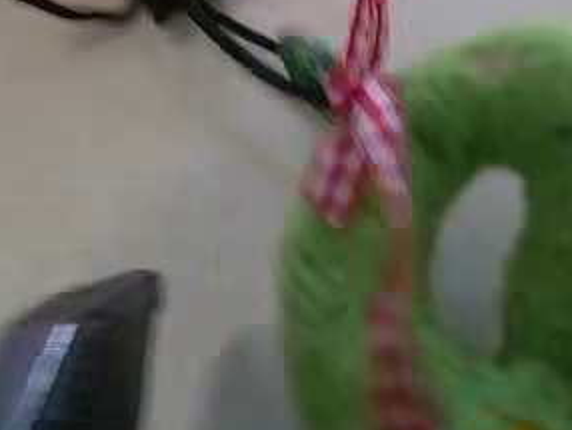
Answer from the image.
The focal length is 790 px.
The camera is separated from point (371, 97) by 9 centimetres.
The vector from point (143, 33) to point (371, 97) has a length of 8 centimetres.
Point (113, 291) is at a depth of 9 centimetres.
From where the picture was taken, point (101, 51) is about 16 centimetres away.
